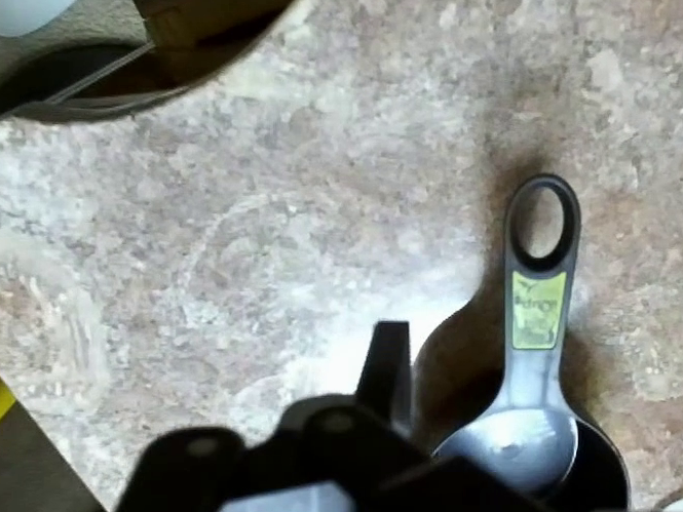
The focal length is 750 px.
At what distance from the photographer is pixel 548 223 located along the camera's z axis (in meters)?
0.26

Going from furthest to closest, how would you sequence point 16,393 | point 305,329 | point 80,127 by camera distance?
point 16,393
point 305,329
point 80,127

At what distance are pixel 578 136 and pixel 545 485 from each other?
13.4 cm

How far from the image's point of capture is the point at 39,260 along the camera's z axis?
279 millimetres

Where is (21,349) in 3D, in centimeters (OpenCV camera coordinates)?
(-11.4, 3.4, 29.5)

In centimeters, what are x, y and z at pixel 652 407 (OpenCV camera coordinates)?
(12.4, 6.1, 28.6)

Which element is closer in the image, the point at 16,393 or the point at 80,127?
the point at 80,127

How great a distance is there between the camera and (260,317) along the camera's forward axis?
0.28 meters

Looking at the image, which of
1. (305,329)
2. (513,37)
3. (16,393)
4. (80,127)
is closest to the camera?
(513,37)

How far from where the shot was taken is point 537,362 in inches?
9.29

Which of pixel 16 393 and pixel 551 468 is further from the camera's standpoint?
pixel 16 393

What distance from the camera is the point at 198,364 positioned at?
0.960ft

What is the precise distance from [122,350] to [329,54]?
0.438 feet

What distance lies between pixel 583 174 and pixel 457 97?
5.1cm

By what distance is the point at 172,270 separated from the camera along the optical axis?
277 millimetres

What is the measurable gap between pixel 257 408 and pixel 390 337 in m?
0.17

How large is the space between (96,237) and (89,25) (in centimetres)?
59.3

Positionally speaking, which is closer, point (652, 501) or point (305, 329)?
point (305, 329)

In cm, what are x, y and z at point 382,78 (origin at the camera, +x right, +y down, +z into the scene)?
(1.3, -5.7, 24.3)

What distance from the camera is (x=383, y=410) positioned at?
12.4 cm

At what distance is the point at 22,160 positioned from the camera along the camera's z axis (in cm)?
26.5

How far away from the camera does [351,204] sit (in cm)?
26.1

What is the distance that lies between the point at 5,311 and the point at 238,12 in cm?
17.8
